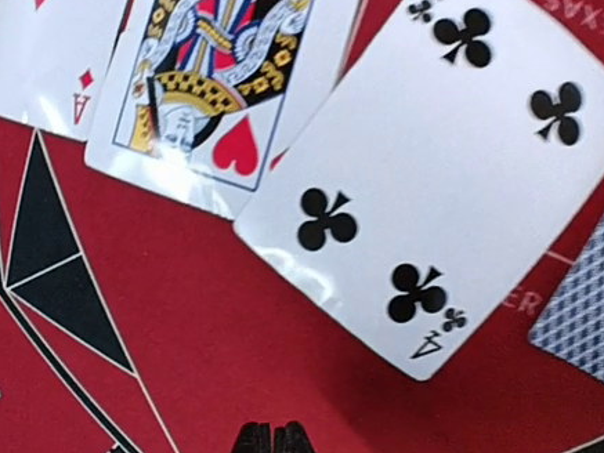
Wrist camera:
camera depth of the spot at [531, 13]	9.0 centimetres.
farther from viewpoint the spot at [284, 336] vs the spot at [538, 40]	The spot at [284, 336].
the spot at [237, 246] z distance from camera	11.7 centimetres.
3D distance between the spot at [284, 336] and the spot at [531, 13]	9.7 centimetres.
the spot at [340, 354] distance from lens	11.4 centimetres.
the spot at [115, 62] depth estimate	11.6 centimetres.
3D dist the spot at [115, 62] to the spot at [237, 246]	6.0 centimetres.
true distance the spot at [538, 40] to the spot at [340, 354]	8.7 centimetres.
